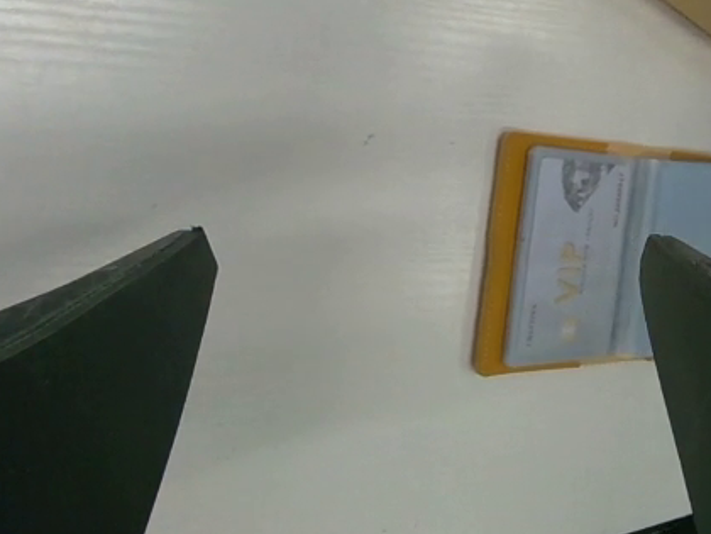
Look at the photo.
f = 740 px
How long does the pale VIP credit card near (578, 182) measure from end to end? Reply in plain English. The estimate for the length of the pale VIP credit card near (578, 182) is 9.3 cm.
So how far away from us is the pale VIP credit card near (578, 182) in this picture? Reply in plain English. As far as I can tell, the pale VIP credit card near (578, 182) is 32.0 cm from the camera.
